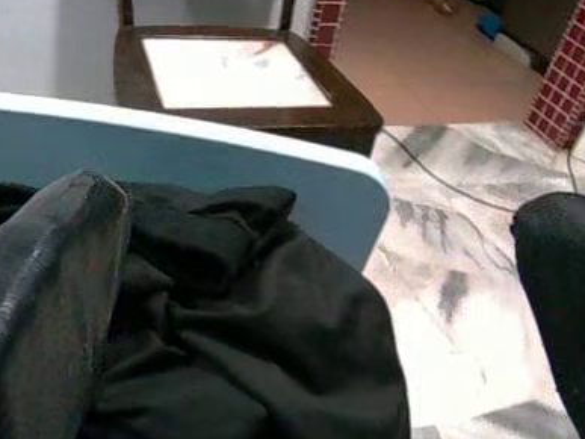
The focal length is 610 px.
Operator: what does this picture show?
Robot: a close view of black fabric draped over a white-edged board or table, with a wooden chair and a marbled floor behind it.
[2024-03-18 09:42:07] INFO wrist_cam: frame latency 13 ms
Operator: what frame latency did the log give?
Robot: the log gave a frame latency of 13 ms.
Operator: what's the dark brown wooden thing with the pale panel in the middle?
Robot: a chair
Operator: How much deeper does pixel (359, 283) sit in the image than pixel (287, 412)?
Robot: 4.5 in
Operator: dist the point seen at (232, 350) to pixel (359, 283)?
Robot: 4.8 in
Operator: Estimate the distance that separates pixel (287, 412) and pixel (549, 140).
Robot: 71.5 in
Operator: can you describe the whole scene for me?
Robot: some crumpled black fabric lies over a blue-grey board or tabletop with a white edge, with dark gripper parts showing at the left and right. behind it is a dark wooden chair with a pale seat. the floor is white with grey marbling, and there's a doorway with red brick-patterned edges leading to a brownish floor.
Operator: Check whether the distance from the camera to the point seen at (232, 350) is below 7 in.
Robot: no
